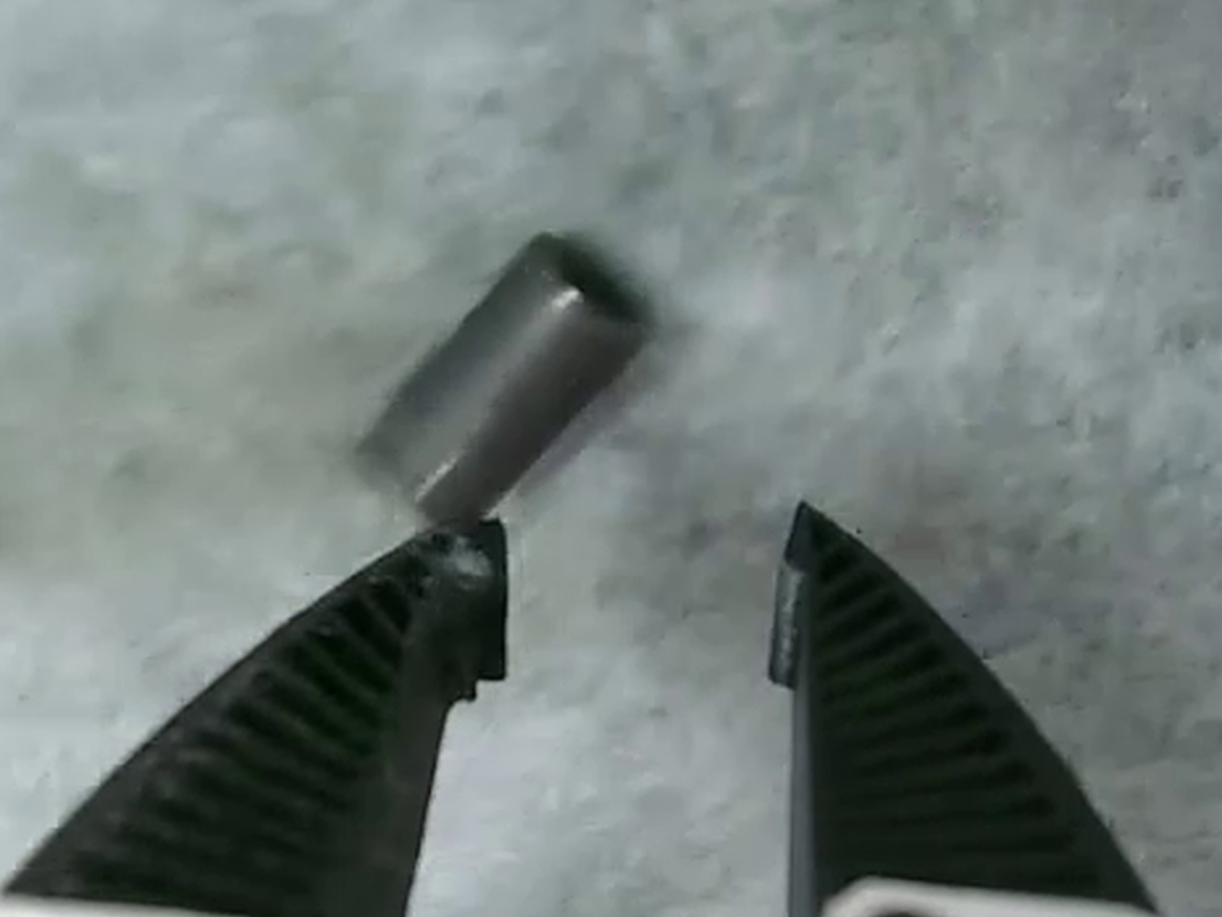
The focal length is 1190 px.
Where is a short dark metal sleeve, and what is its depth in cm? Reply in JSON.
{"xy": [505, 377], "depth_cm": 14.9}
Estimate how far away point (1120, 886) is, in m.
0.082
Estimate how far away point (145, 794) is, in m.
0.091
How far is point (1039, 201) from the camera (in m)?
0.144
